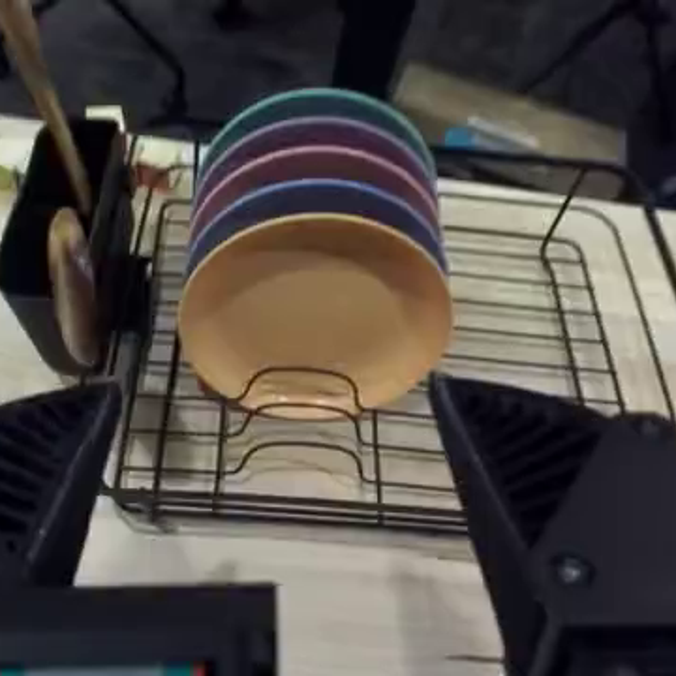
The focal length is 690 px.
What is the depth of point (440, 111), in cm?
185.6
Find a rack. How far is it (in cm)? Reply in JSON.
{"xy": [596, 357], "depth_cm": 56.9}
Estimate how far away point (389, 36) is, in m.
1.564
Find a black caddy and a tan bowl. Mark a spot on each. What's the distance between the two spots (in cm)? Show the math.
Black caddy: at (29, 241), depth ~ 43.9 cm
Tan bowl: at (312, 314), depth ~ 45.6 cm
Gap in the image plane ~ 18.8 cm
Depth gap = 45.6 - 43.9 = 1.7 cm
Straight-line distance = sqrt(gap in the image plane**2 + depth gap**2) = sqrt(18.8**2 + 1.7**2) = 18.9 cm
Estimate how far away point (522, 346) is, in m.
0.568
